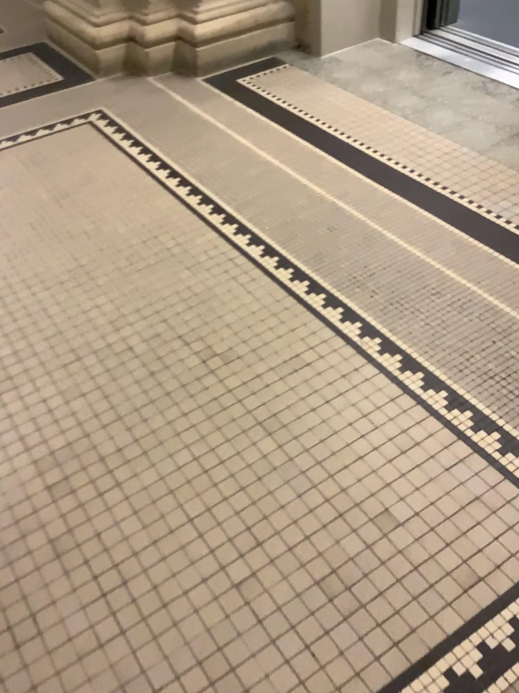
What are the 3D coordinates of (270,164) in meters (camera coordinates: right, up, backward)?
(0.04, 0.69, -2.59)

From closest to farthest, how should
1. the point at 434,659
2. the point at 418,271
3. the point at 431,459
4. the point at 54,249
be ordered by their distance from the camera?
1. the point at 434,659
2. the point at 431,459
3. the point at 418,271
4. the point at 54,249

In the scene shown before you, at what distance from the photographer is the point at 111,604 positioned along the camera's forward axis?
53.4 inches

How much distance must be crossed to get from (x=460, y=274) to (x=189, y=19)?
1.99m

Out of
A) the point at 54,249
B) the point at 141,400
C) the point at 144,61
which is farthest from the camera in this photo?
the point at 144,61

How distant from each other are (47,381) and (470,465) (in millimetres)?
1070

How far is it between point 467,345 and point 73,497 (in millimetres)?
1047

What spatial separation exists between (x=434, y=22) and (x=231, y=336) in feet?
9.29

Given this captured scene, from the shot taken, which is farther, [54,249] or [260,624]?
[54,249]

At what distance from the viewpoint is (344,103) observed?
2.98 metres

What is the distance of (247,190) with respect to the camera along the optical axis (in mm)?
2459

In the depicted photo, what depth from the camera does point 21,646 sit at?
1312mm

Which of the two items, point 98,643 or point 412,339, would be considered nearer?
point 98,643

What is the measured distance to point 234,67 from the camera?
3317 mm

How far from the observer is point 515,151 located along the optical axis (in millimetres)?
2556

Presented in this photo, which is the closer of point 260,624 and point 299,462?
point 260,624

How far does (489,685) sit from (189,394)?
2.99 ft

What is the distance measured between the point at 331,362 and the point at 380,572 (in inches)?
23.4

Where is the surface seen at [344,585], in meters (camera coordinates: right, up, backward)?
(0.16, -0.46, -1.35)

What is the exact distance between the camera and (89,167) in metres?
2.67

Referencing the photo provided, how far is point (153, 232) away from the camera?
7.54 ft

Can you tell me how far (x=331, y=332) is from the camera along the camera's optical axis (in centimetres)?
189

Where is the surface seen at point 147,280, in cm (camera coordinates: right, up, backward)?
(-34, 20, -211)
